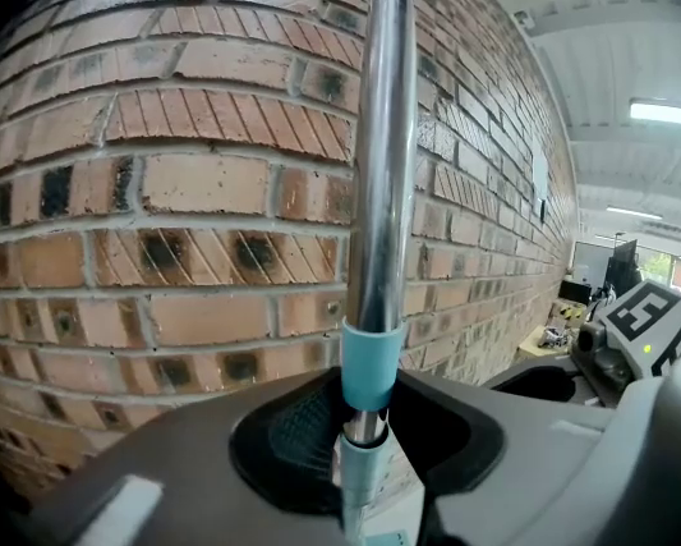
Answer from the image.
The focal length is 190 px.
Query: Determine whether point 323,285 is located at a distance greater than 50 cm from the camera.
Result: No
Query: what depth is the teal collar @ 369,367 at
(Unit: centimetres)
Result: 7.2
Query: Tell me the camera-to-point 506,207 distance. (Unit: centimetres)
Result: 35.9
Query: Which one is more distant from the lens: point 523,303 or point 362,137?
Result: point 523,303
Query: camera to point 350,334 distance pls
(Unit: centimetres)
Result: 7.4
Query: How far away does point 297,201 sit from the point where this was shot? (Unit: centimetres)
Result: 17.5
